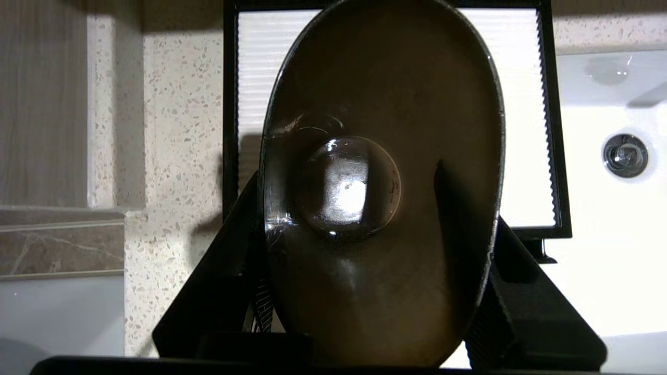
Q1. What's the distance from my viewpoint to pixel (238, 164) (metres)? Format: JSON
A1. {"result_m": 0.209}

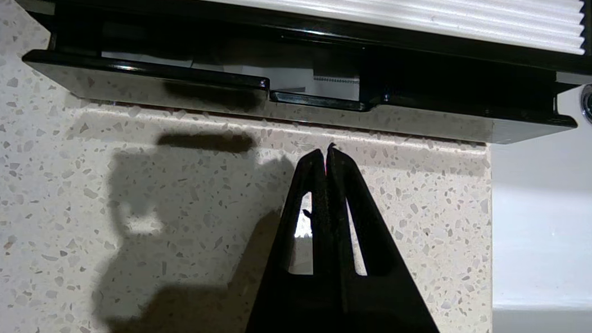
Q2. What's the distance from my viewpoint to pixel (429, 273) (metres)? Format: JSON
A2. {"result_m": 0.188}

